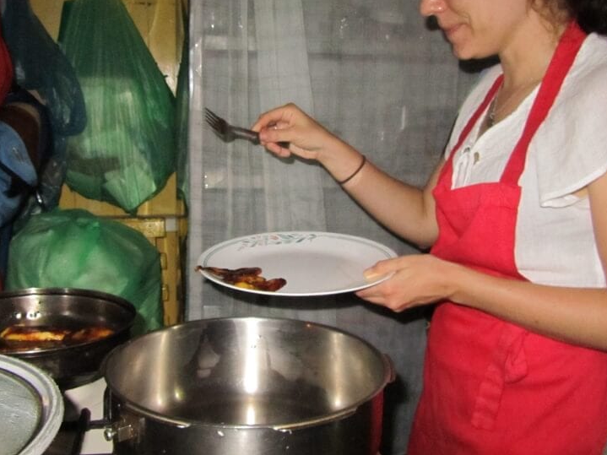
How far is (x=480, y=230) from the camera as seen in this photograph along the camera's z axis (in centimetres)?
110

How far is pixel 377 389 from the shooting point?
80 centimetres

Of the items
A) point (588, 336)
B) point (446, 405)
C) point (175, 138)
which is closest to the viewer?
point (588, 336)

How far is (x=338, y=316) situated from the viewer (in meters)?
1.93

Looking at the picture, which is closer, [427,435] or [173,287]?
[427,435]

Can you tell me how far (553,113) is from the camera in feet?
3.36

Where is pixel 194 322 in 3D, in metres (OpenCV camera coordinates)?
(-0.18, 0.16, 1.04)

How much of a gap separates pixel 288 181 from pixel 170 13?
95 centimetres

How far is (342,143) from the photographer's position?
4.84 ft

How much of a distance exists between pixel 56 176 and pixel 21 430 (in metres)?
1.73

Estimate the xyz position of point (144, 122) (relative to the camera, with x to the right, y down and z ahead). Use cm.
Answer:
(-54, -36, 213)

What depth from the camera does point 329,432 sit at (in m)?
0.74

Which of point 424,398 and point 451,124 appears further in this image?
point 451,124

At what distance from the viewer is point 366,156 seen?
1.92 m

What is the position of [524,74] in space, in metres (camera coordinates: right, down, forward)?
(0.40, -0.28, 1.16)

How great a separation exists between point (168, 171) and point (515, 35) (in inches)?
55.1

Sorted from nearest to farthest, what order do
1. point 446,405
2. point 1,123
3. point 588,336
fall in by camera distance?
point 588,336 < point 446,405 < point 1,123

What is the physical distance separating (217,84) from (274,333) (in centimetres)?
94

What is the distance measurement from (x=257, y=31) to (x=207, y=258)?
744 millimetres

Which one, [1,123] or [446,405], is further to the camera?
[1,123]

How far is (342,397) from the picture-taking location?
100cm

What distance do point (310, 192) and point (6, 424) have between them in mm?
1344

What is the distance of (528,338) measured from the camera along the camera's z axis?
1.07 m
